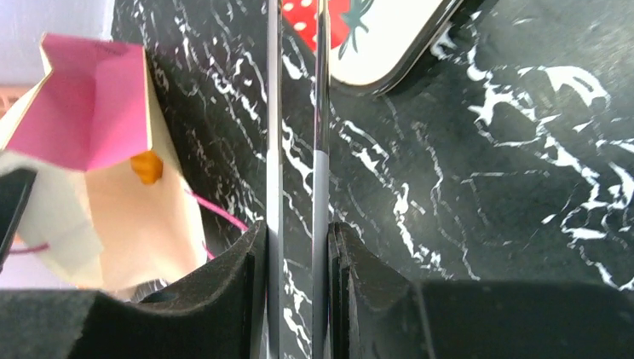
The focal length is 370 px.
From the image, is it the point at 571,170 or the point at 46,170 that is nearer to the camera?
the point at 571,170

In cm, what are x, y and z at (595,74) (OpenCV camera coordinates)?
(12.0, -4.5, 15.7)

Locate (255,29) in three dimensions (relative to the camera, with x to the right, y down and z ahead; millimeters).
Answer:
(-53, -129, 321)

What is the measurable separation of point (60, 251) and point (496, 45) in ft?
1.266

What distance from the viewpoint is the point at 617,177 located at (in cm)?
15.7

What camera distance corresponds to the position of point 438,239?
22.7cm

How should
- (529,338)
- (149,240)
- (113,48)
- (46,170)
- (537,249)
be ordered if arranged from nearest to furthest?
(529,338)
(537,249)
(46,170)
(149,240)
(113,48)

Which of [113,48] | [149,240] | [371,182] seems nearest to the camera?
[371,182]

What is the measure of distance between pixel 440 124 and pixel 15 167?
333 mm

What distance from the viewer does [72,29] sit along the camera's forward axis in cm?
58.5

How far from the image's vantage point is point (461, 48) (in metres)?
0.196

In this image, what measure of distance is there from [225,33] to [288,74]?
0.331 ft

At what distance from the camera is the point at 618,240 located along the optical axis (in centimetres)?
16.1

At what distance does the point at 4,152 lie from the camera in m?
0.289

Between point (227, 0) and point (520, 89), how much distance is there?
27.4 centimetres

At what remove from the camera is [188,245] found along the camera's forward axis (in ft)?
1.347

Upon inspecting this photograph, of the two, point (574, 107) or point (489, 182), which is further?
point (489, 182)

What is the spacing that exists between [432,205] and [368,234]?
2.35 inches

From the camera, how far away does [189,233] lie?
1.340 feet

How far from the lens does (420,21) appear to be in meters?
0.204

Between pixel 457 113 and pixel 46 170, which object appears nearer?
pixel 457 113

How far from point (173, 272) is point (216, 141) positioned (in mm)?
150

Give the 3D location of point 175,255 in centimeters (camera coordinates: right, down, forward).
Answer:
(-15.6, 8.4, 40.6)
